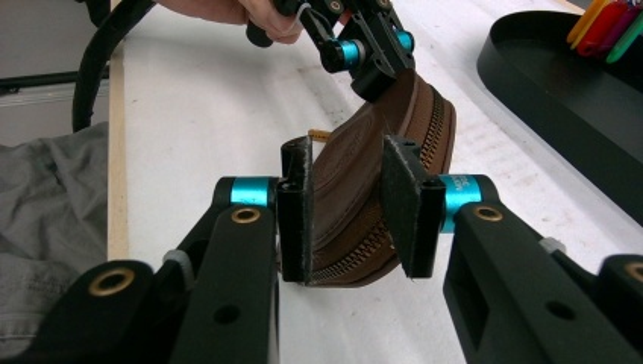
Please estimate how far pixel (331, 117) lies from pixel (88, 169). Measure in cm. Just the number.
22.1
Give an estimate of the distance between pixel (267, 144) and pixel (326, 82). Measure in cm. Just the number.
8.7
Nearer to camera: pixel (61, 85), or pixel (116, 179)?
pixel (116, 179)
